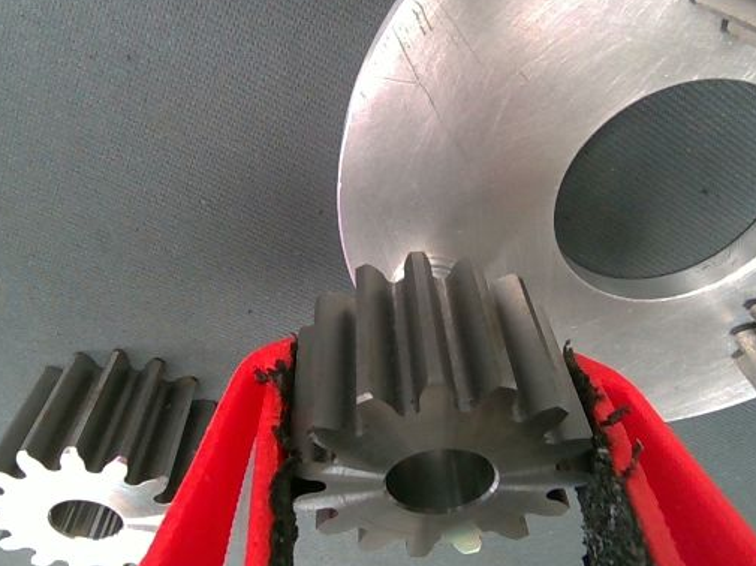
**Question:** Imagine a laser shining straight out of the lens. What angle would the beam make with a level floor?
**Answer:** Roughly 52°

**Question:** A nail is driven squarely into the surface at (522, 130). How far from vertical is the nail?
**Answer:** Roughly 1°

